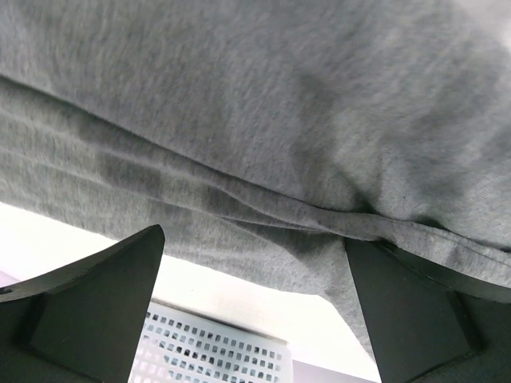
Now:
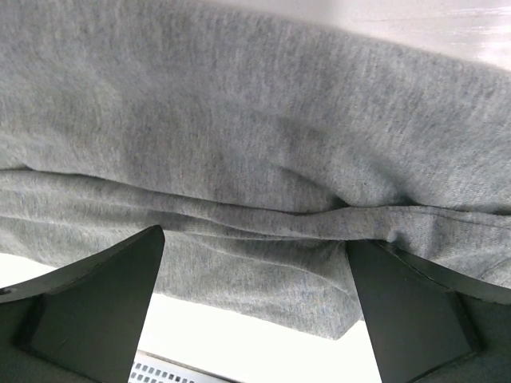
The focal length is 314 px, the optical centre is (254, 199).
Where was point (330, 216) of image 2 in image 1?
moved
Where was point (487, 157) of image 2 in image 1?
out of view
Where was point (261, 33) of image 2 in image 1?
out of view
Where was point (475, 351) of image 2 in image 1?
on the gripper
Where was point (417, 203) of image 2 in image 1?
moved
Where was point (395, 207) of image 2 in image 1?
moved
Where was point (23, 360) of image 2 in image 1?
on the gripper
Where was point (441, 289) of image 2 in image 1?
on the gripper
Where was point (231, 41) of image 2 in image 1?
out of view
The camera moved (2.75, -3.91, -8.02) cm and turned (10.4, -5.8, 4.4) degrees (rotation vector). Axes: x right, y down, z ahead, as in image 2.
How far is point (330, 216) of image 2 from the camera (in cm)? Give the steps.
Same point in image 1: it moved, so can't triangulate
Depth by eye ≈ 13.0 cm
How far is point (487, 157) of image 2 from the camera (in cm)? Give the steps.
Same point in image 1: out of view, so can't triangulate
Depth by eye ≈ 9.8 cm
